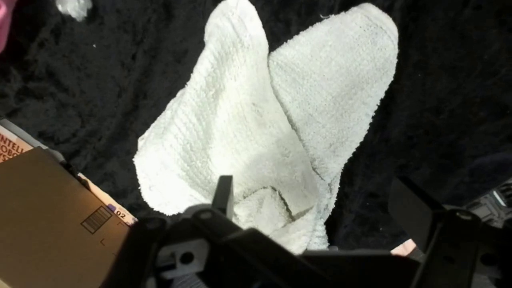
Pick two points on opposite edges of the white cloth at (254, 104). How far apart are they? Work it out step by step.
Actual span: about 13.1 cm
Opposite edges: (190, 79), (358, 144)
Apparent span = sqrt((358 - 190)^2 + (144 - 79)^2) = 180 px
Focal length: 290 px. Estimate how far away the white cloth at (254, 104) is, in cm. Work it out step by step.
Depth = focal length * actual span / apparent span = 290 * 13.1 / 180 = 21.1 cm
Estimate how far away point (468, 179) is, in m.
0.234
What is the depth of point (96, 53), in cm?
24.9
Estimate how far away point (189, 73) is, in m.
0.242
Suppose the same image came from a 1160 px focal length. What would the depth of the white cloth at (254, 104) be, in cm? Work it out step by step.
Depth = focal length * actual span / apparent span = 1160 * 13.1 / 180 = 84.4 cm
